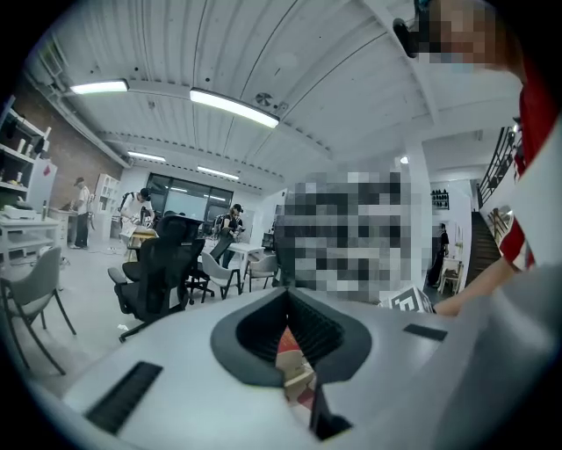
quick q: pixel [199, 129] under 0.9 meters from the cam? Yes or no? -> no
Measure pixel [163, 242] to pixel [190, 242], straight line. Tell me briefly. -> Straight line: 0.19 meters.
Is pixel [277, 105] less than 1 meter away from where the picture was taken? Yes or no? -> no
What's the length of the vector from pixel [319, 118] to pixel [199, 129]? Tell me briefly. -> Looks like 2.30 meters.
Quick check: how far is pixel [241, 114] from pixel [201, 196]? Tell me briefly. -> Somewhere around 3.64 meters.
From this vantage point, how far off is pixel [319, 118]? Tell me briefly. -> It's about 1.68 meters away.
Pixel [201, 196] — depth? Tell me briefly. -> Pixel [201, 196] sits about 4.16 meters away.
